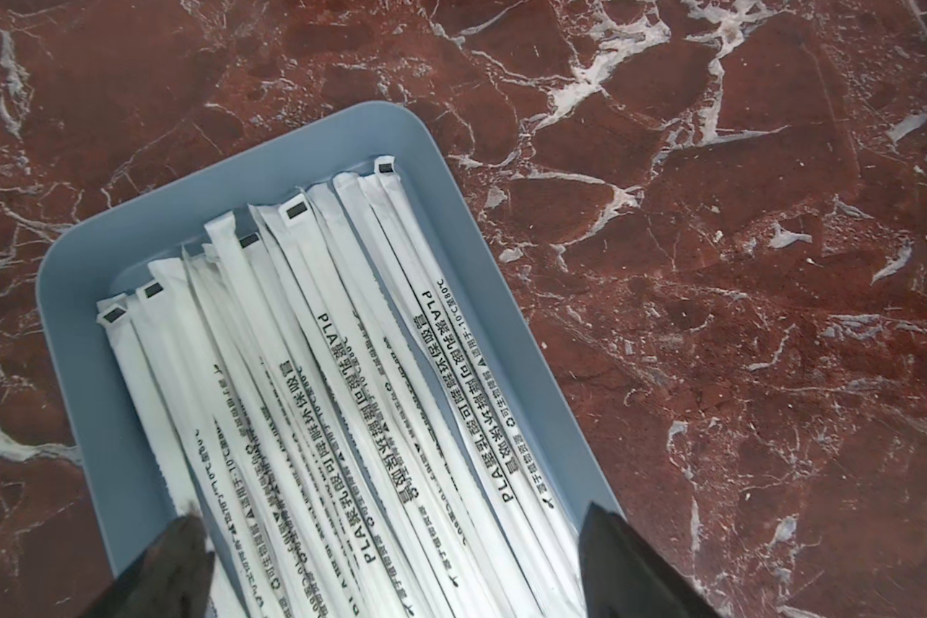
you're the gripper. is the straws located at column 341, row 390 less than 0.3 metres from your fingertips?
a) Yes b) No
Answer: a) Yes
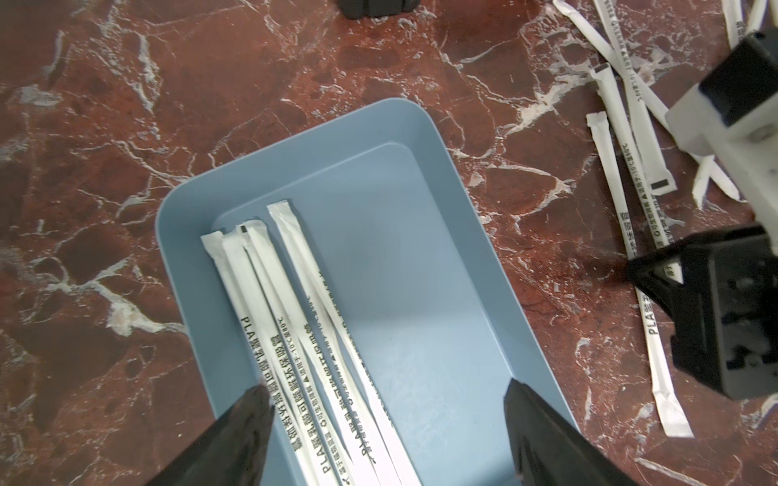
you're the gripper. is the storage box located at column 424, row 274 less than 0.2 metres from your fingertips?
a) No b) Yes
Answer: b) Yes
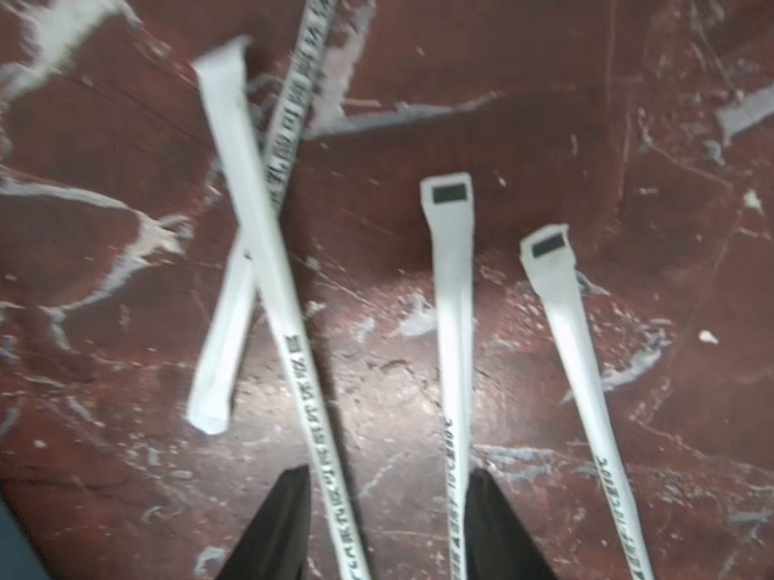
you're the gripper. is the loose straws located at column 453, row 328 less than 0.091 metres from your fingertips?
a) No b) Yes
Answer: b) Yes
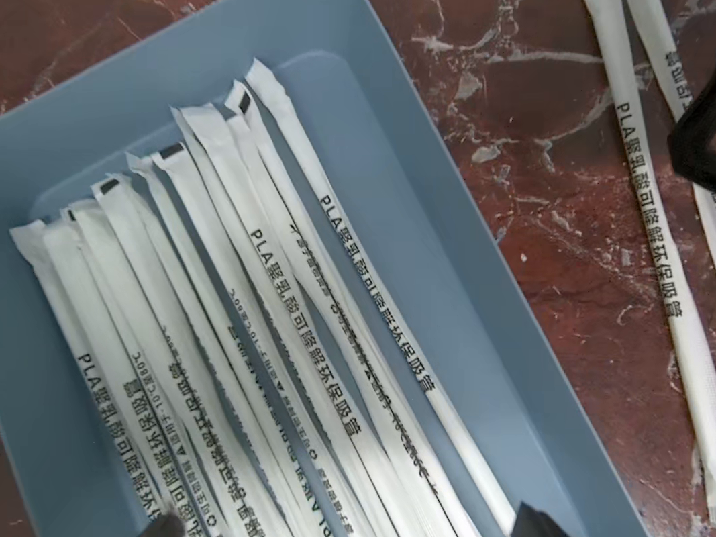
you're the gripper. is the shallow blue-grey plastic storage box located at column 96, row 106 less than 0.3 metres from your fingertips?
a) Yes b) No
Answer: a) Yes
